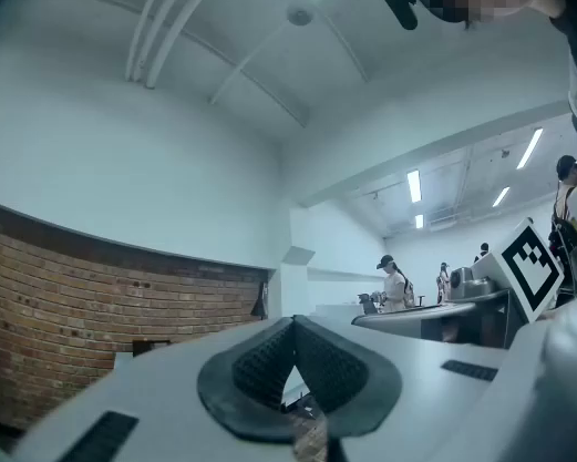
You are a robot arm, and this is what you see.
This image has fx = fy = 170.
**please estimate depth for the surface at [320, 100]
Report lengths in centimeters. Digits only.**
179

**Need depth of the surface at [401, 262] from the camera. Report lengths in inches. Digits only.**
185

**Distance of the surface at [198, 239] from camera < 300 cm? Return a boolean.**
True

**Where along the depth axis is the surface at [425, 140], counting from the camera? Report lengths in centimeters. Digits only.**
103

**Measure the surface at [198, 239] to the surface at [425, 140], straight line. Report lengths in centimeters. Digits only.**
192

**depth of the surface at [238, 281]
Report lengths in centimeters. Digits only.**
141

